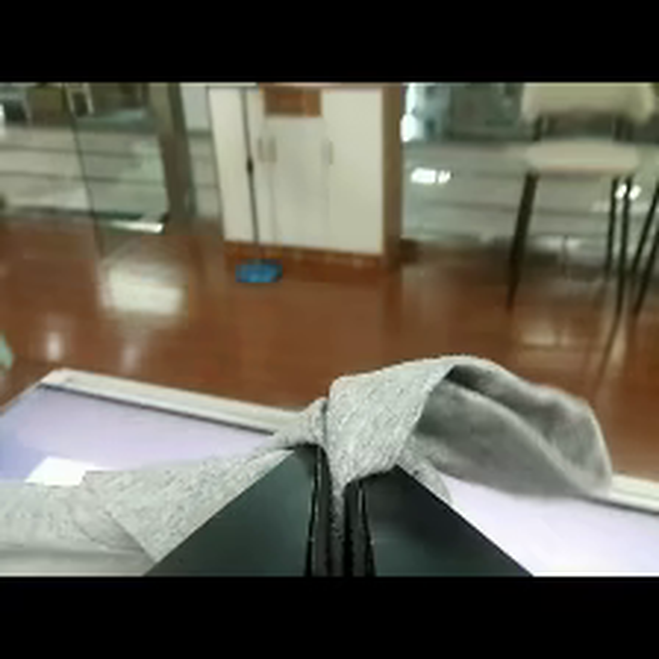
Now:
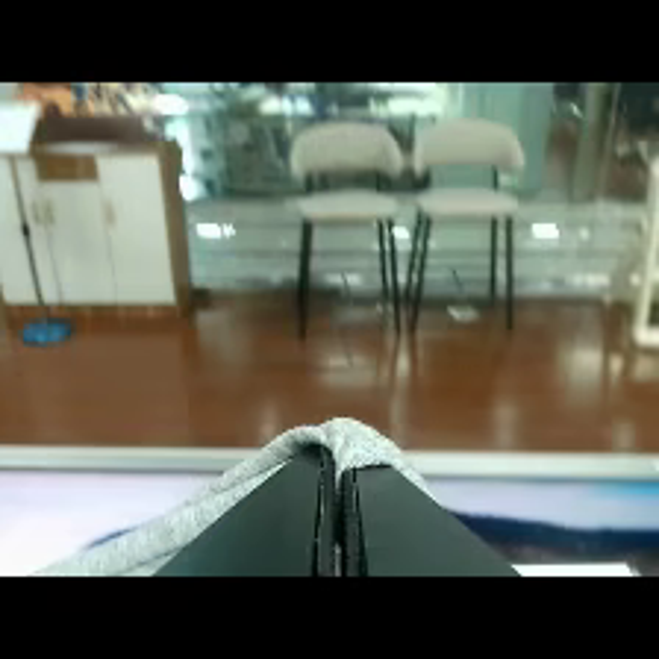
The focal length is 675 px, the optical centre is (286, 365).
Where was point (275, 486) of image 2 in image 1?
on the gripper
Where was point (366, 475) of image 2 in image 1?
on the gripper
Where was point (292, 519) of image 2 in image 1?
on the gripper
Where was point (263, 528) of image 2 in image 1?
on the gripper
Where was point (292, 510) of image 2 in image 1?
on the gripper
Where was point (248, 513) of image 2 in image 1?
on the gripper
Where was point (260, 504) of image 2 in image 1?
on the gripper
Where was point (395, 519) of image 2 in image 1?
on the gripper
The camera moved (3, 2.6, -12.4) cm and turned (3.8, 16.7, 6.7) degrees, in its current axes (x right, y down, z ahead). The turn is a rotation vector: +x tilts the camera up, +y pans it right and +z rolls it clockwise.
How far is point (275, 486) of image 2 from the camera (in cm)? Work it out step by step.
Same point in image 1: it moves with the camera, so can't triangulate
Depth by eye ≈ 13.7 cm
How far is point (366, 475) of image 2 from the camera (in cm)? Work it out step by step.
Same point in image 1: it moves with the camera, so can't triangulate
Depth by eye ≈ 14.5 cm
